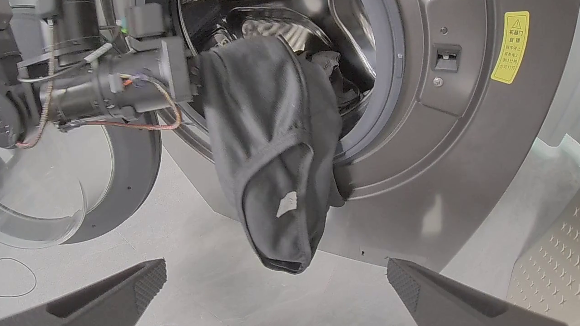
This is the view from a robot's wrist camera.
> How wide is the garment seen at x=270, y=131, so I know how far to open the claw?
about 13.3 centimeters
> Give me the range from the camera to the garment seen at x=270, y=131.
about 22.3 centimeters
